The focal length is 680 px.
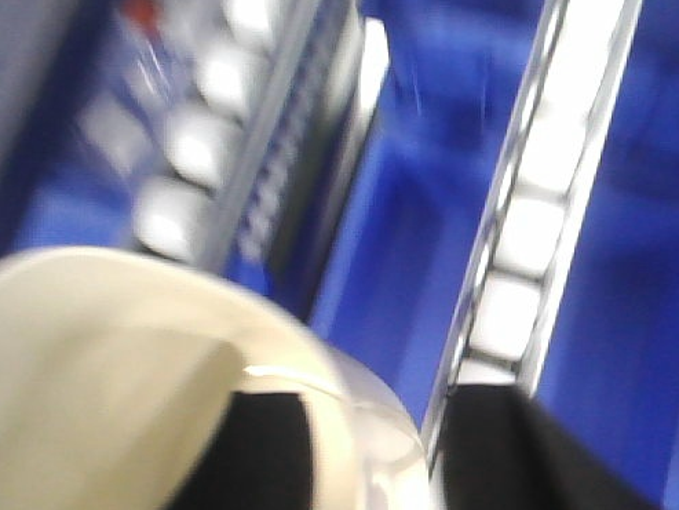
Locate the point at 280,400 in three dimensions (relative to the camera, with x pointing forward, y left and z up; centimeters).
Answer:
(11.1, 0.9, -2.3)

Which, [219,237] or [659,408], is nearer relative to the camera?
[219,237]

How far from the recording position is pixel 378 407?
18.8 cm

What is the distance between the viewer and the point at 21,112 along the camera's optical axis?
0.970 feet

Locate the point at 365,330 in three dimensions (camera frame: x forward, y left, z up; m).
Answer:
(0.805, -0.031, -0.089)

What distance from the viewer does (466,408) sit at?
10.7cm

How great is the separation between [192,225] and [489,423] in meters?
0.204

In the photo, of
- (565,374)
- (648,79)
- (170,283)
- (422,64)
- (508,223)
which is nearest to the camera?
(170,283)

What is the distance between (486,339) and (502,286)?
0.072 ft

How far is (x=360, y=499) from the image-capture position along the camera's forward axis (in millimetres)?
157

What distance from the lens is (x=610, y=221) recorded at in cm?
71.2

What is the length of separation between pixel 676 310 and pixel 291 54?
53.9 centimetres

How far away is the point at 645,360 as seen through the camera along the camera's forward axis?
738mm

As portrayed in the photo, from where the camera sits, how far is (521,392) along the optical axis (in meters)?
0.112

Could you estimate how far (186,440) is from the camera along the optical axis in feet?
0.813

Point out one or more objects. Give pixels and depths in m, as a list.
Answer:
- bin (99, 399): 0.227 m

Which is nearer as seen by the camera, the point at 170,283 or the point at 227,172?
the point at 170,283

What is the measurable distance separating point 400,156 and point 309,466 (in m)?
0.663
